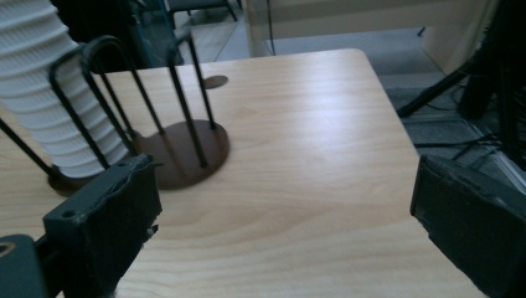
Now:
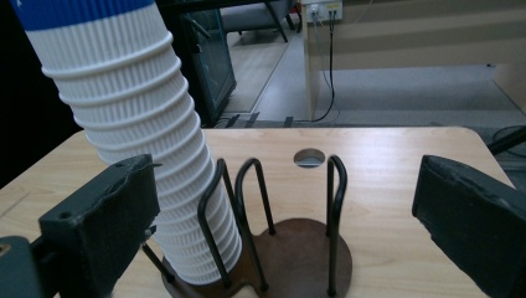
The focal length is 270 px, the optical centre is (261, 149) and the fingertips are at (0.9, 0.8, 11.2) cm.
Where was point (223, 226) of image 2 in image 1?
[101, 126]
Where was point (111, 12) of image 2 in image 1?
out of view
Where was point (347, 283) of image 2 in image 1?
[222, 159]
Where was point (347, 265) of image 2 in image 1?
[223, 145]
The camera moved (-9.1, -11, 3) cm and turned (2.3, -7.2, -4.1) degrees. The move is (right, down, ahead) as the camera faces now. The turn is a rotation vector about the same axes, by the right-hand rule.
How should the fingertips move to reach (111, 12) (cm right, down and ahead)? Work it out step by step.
Same point in image 1: out of view, so can't triangulate
Depth: about 13.8 cm
Right of the camera = (x - centre x) * depth / focal length = (111 - 261) * 13.8 / 270 = -7.7 cm
Down from the camera = (y - centre y) * depth / focal length = (12 - 149) * 13.8 / 270 = -7.0 cm
Offset = (right, down, depth) - fingertips = (-7.7, -7.0, 13.8) - (0.9, 0.8, 11.2) = (-8.6, -7.8, 2.6) cm
Would closing now pinch that exact spot? no
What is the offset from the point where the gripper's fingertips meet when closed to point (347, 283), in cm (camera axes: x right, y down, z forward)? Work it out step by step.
Same point in image 1: (222, 159)
Lens distortion: small
Without the rotation = (222, 159) rotated by (-2.3, 7.2, 4.1) degrees = (255, 168)
Shift in y = 168 - 283 = -115 px
Pixels from centre = 168 - 149 = 19 px
Depth = (focal length * move down - pixels from centre * move ahead) / shift = (270 * (-11) - 19 * 3) / (-115) = (-2970 - 57) / (-115) = -3027 / (-115) = 26.3 cm
Right of the camera: about 8.5 cm
Down from the camera: about 13.2 cm
Offset = (right, down, depth) - fingertips = (8.5, 13.2, 26.3) - (0.9, 0.8, 11.2) = (7.6, 12.4, 15.1) cm
Would closing now pinch that exact spot? no
